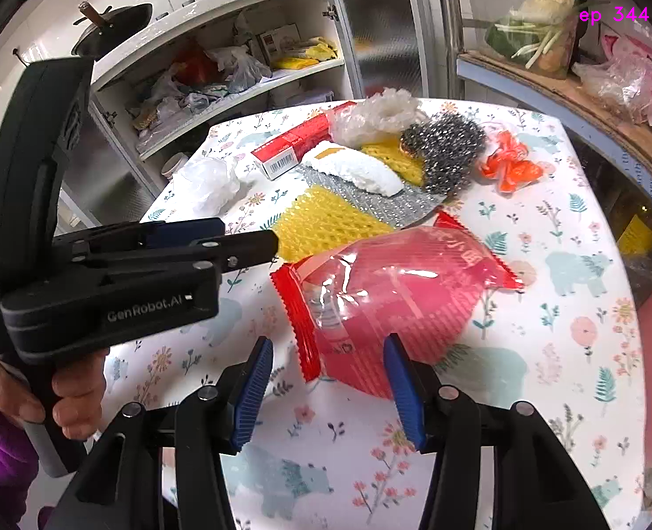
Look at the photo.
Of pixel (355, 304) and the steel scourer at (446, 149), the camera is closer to pixel (355, 304).
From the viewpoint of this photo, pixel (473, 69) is 33.9cm away.
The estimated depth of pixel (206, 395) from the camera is 7.2cm.
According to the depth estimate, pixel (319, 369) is 11.1cm from the camera.
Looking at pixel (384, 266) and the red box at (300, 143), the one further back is the red box at (300, 143).
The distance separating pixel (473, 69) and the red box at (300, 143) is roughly 38.1cm.
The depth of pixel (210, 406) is 6.8cm.
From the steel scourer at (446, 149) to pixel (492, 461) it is 19.2cm.
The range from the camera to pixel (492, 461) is 8.8cm.
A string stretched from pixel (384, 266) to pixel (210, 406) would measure 9.1cm.
